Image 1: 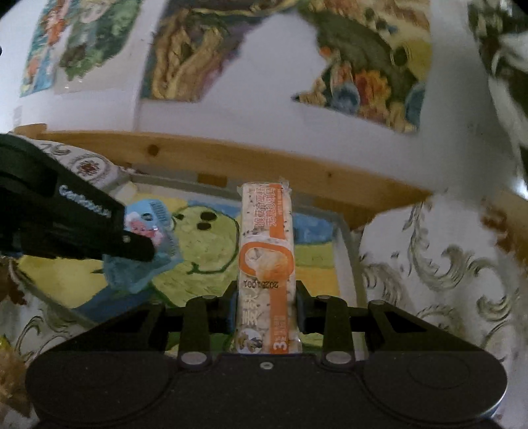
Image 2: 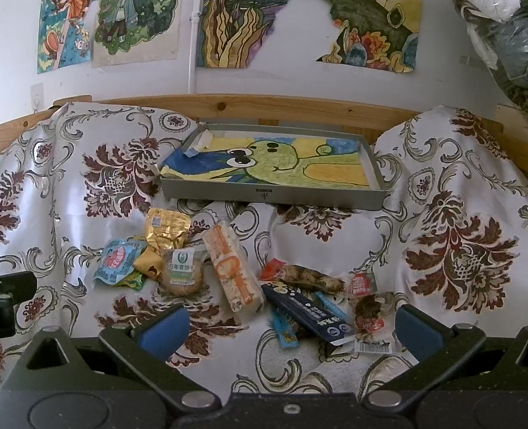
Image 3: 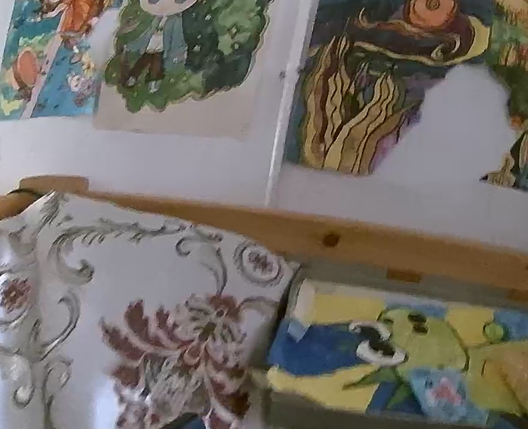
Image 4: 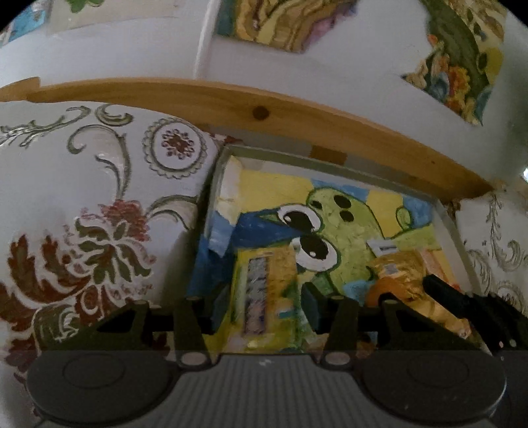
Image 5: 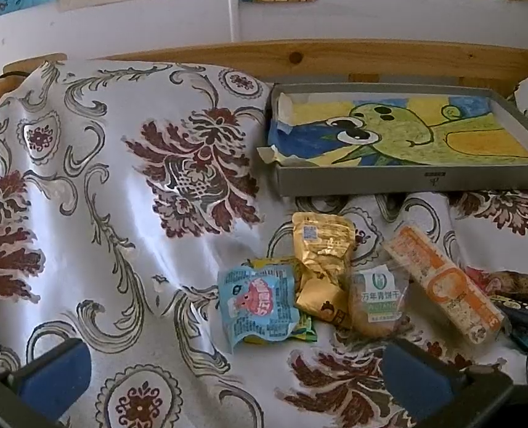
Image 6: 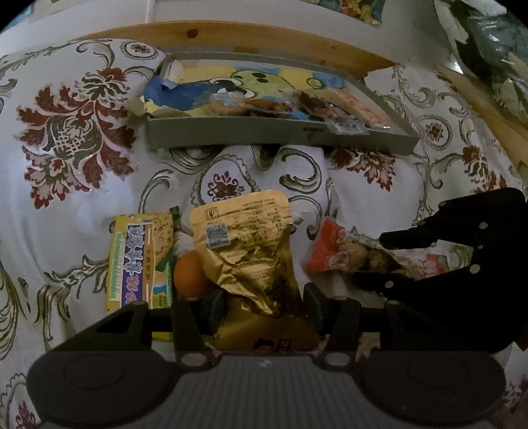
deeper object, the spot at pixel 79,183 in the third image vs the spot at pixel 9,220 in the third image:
the spot at pixel 79,183 in the third image
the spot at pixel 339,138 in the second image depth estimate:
67.3 centimetres
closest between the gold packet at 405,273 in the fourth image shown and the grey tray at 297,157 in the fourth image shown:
the gold packet
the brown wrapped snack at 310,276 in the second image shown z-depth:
39.2 centimetres
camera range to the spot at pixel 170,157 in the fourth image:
20.2 centimetres
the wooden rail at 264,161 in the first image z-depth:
36.0 centimetres
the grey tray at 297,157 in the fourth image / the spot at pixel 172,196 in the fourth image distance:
16.7 centimetres
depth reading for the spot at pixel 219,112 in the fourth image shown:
26.8 centimetres
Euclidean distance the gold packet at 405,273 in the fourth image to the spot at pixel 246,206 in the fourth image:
18.7 centimetres
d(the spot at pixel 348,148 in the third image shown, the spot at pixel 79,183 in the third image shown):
41.7 centimetres
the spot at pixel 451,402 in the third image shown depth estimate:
36.3 centimetres
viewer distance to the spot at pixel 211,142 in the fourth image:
25.5 centimetres
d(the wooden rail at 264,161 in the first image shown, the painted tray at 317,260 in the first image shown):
16.4 centimetres
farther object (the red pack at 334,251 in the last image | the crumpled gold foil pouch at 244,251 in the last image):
the red pack
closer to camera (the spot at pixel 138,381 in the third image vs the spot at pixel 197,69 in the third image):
the spot at pixel 138,381 in the third image
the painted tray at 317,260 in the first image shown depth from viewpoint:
30.8 centimetres
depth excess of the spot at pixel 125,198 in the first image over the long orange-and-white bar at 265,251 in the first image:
20.1 centimetres
